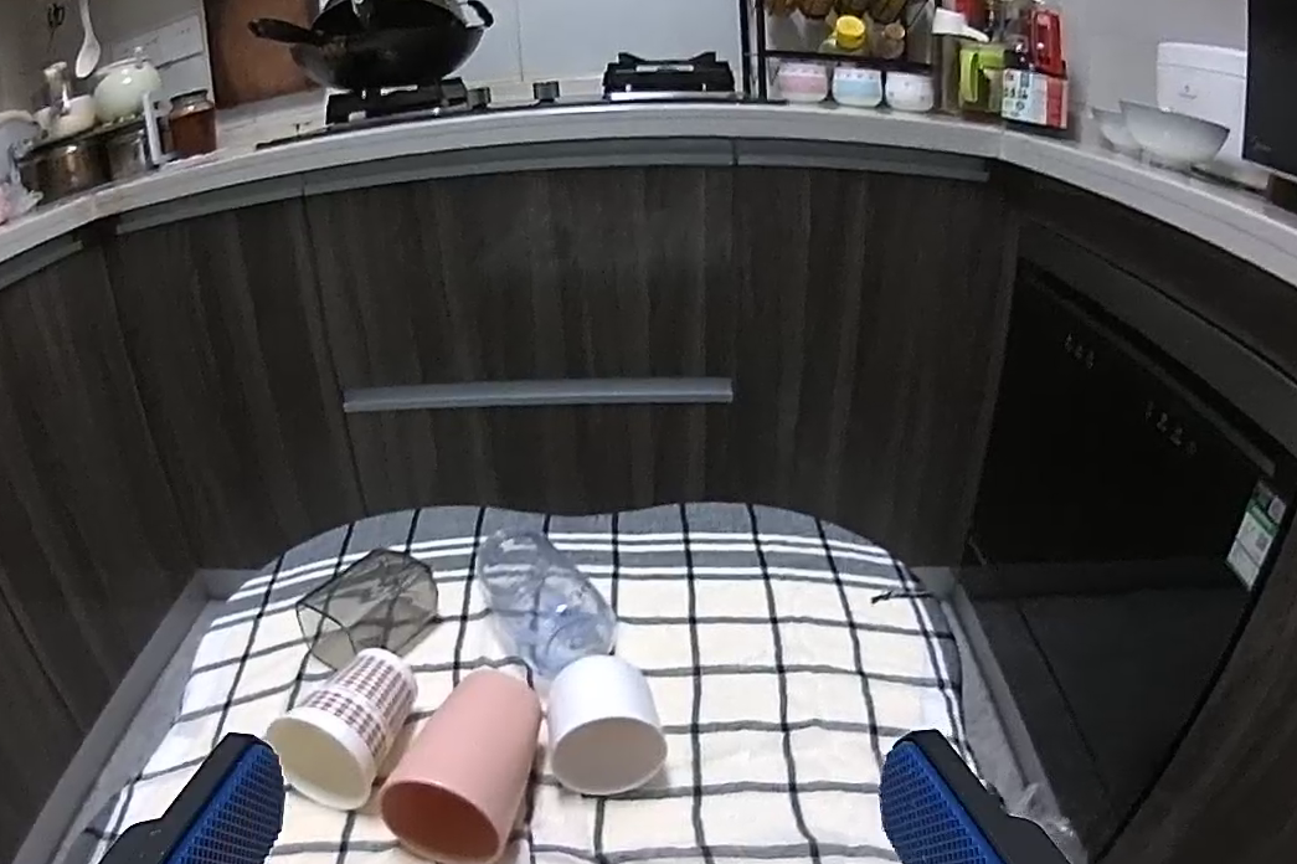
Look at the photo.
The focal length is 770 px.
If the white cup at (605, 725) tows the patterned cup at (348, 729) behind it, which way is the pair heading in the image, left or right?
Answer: Right.
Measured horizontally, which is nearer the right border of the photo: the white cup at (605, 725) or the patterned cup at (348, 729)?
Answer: The white cup.
